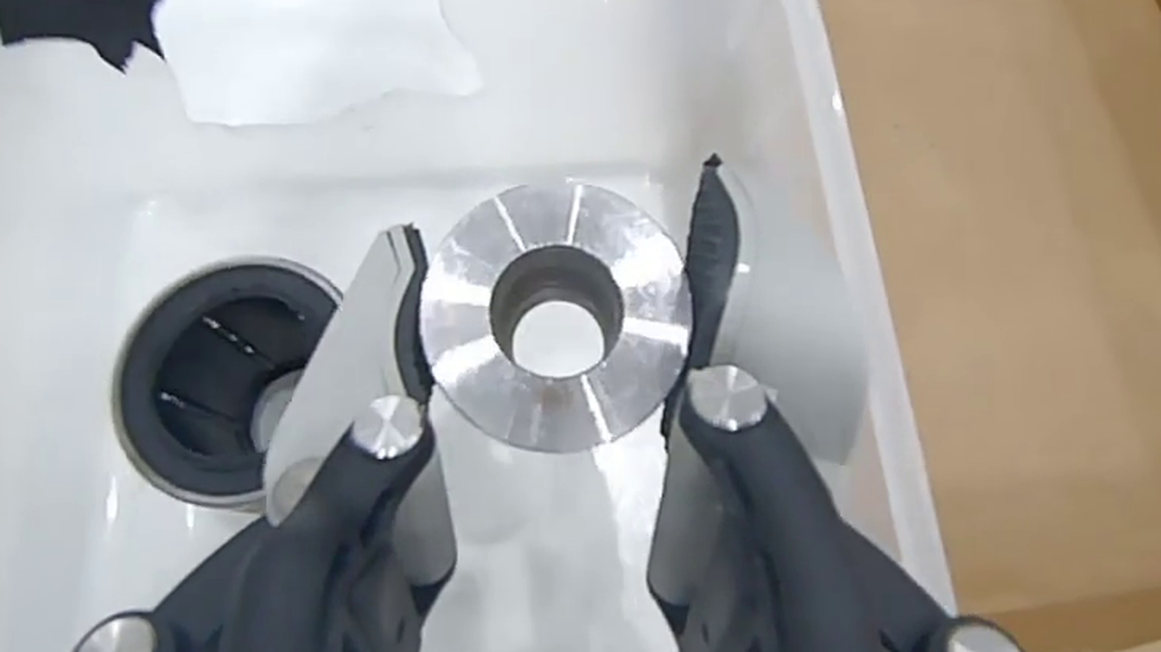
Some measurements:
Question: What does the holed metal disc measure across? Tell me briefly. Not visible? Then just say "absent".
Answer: I'd put it at 1.5 inches.

